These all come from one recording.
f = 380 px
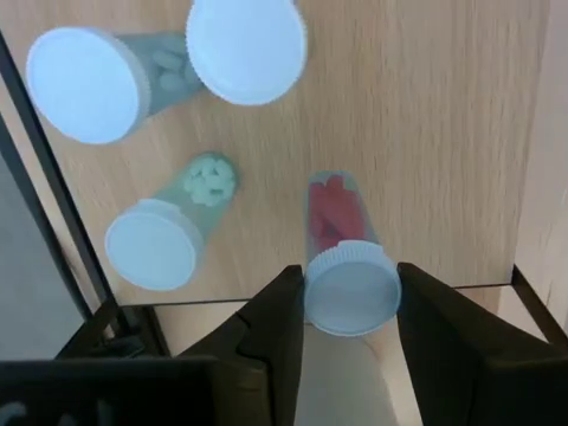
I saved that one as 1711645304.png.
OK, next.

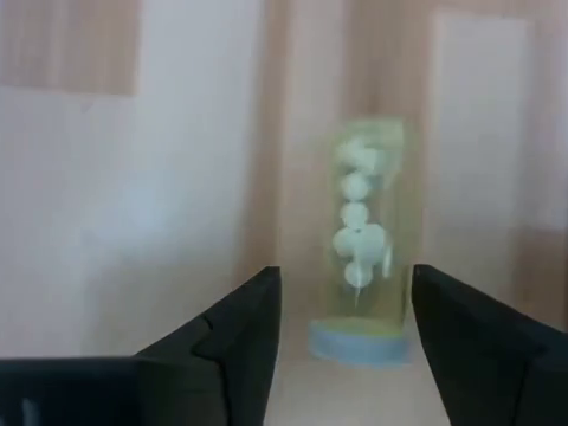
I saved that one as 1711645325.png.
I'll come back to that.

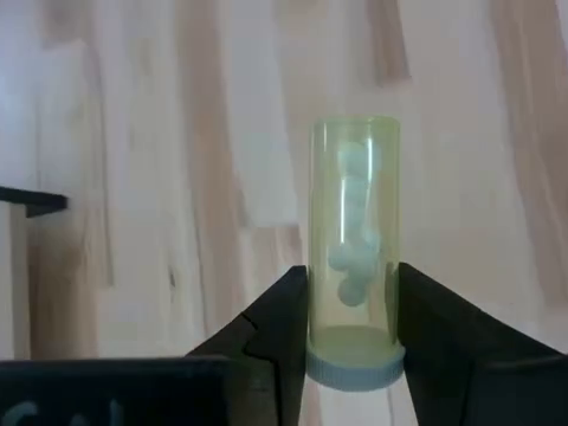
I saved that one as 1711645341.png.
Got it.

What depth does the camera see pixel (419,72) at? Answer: ~238 millimetres
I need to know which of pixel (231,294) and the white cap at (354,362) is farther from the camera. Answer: Pixel (231,294)
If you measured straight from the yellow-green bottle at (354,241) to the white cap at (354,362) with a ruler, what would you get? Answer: ~28 millimetres
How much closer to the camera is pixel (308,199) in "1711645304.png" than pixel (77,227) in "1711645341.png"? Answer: 166 millimetres
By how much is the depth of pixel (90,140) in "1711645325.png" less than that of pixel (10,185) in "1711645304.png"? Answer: 116 millimetres
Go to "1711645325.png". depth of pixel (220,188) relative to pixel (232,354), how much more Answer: ~52 millimetres
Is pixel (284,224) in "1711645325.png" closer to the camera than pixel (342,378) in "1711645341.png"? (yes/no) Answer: No
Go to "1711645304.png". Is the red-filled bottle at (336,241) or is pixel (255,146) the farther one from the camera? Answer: Pixel (255,146)
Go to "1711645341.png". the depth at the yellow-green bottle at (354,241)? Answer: ~93 millimetres
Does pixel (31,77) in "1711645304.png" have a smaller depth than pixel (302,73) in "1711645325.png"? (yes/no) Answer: Yes
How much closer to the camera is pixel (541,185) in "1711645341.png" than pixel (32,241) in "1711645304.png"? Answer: 38 millimetres
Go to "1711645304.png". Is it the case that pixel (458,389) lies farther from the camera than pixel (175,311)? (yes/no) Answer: No
